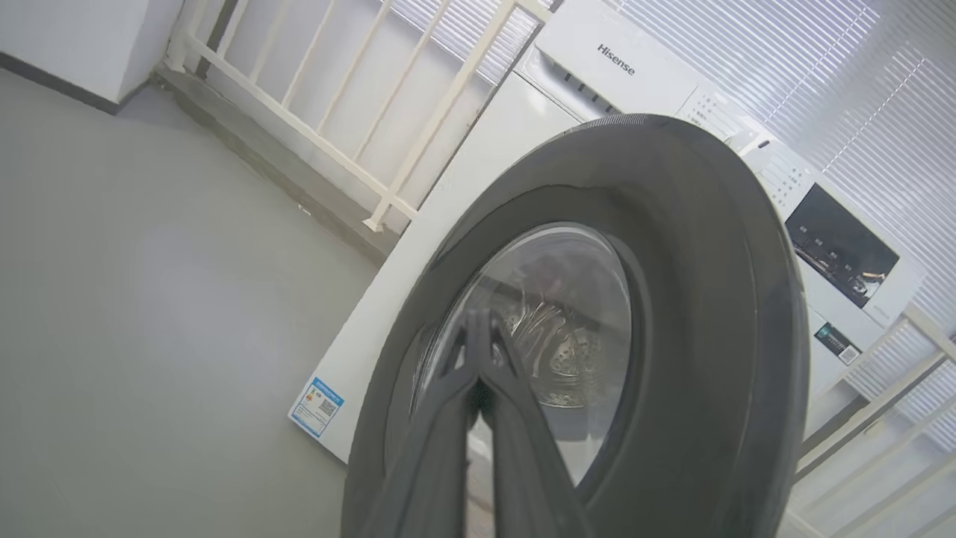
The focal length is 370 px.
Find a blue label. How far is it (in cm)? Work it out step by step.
Location: (317, 407)
Opposite edges: (301, 397), (332, 419)
Size in pixels = √((332 − 301)² + (419 − 397)²) = 38 px
Actual size ≈ 7.2 cm
Depth = focal length × actual size ÷ size in pixels = 370 × 7.2 ÷ 38 = 70.1 cm
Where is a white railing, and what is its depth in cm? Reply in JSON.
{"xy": [343, 160], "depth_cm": 157.8}
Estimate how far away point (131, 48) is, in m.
1.140
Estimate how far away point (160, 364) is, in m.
0.651
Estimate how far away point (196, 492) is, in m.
0.528
